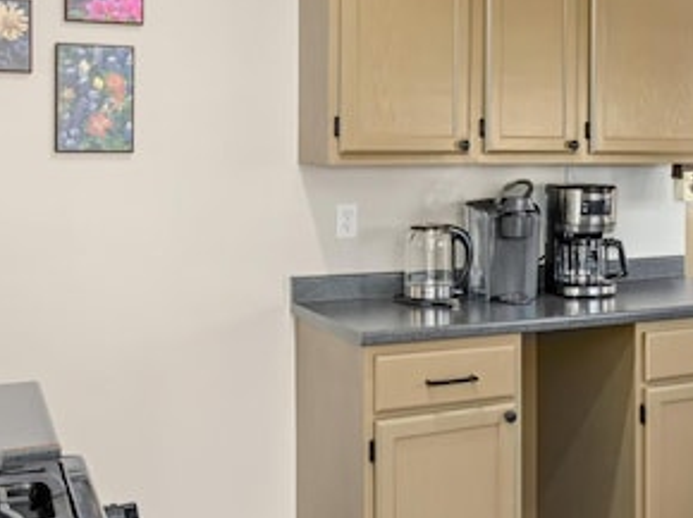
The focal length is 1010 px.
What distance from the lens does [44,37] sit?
2.94m

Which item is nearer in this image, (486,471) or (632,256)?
(486,471)

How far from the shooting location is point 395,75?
2.97 metres

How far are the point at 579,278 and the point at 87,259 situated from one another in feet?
5.08

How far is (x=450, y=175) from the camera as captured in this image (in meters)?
3.40

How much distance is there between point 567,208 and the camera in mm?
3341

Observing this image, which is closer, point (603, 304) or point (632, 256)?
point (603, 304)

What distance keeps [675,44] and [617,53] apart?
24 cm

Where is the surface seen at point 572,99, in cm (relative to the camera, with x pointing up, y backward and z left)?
(52, -318, -73)

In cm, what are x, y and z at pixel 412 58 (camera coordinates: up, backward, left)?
(60, -299, -20)

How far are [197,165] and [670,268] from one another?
1831 millimetres

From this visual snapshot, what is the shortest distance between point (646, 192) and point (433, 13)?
1.22 metres

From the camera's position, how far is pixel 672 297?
3.20 m

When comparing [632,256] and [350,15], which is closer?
[350,15]

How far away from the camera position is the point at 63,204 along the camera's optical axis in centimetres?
300

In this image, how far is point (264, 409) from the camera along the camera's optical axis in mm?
3249

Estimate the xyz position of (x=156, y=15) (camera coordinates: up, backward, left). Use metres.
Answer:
(0.73, -3.04, 0.56)

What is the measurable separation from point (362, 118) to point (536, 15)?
2.24 feet

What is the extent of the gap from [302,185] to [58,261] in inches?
29.9

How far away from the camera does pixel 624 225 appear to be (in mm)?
3672

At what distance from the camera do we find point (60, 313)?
3.01m
